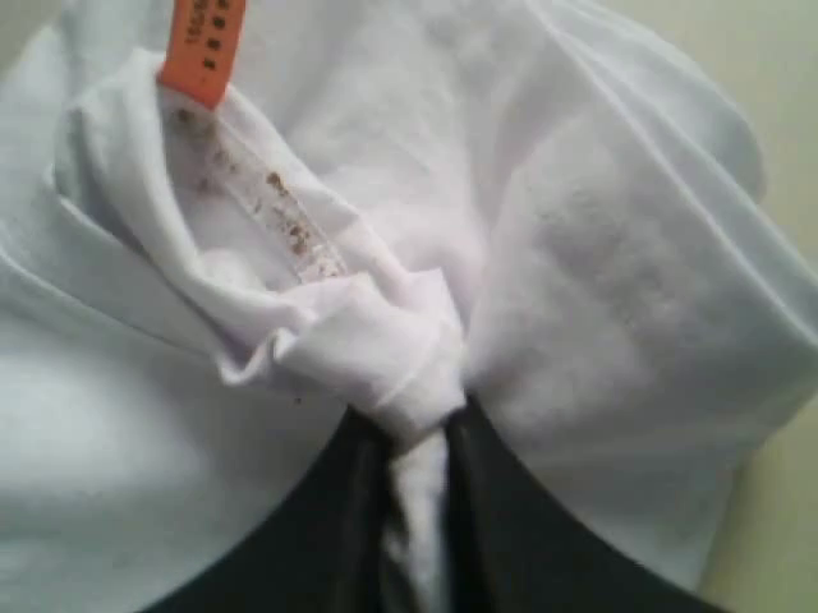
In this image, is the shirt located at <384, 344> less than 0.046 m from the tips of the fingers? yes
